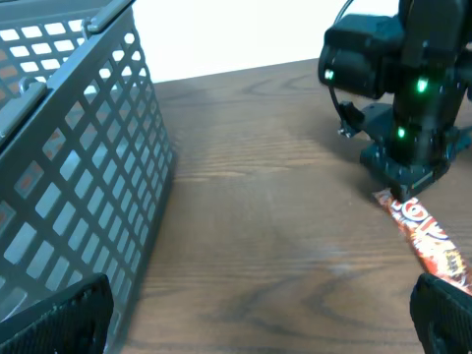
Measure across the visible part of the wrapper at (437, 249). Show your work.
Actual span ≈ 4.4 cm
Opposite edges: (421, 263), (449, 240)
Span in the image = √((449 - 421)² + (263 - 240)²) = 36 px
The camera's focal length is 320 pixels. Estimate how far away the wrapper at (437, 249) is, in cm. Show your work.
Depth = focal length · actual span / span in the image = 320 · 4.4 / 36 = 39.1 cm
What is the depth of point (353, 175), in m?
0.485
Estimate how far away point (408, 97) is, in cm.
28.2
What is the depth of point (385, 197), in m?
0.445
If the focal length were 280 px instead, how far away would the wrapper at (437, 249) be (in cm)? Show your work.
Depth = focal length · actual span / span in the image = 280 · 4.4 / 36 = 34.2 cm
